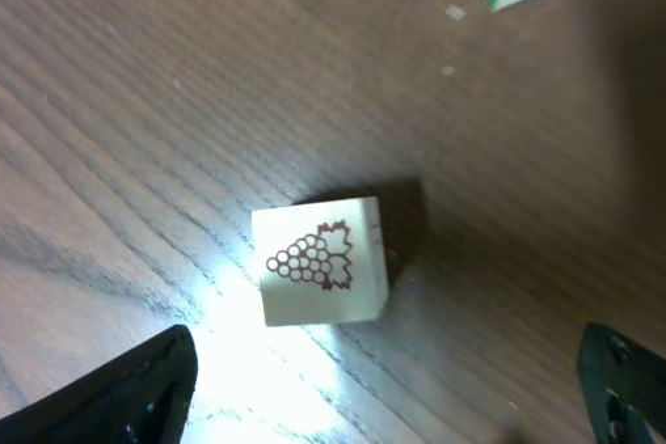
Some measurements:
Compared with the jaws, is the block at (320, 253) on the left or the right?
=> left
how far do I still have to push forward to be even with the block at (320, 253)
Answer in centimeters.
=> 1.9 cm
